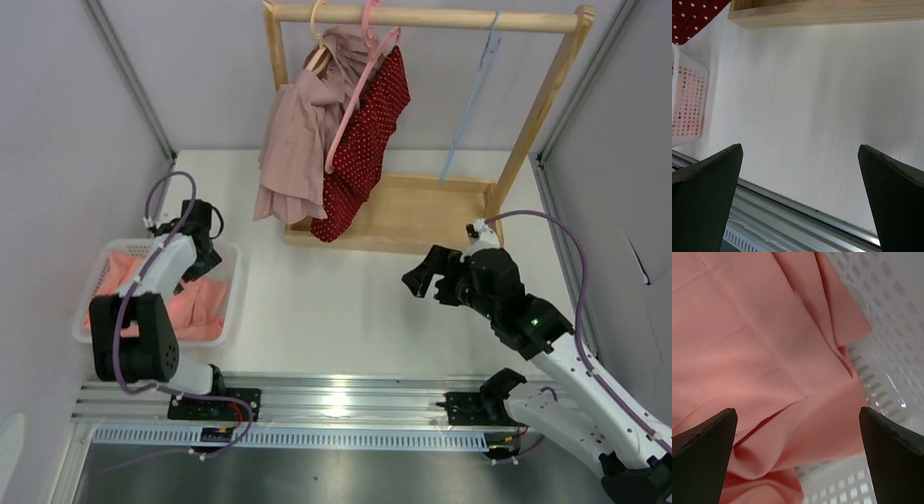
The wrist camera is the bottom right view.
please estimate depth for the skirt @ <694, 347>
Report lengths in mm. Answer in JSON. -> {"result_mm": 184}
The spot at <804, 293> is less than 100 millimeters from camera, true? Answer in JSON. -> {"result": false}
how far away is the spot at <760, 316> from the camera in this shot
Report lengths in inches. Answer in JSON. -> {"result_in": 6.9}
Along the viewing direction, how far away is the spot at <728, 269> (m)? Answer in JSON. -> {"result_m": 0.166}
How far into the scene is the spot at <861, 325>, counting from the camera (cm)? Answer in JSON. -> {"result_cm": 18.0}
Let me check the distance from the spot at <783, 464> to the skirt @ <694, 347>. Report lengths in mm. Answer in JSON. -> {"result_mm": 128}
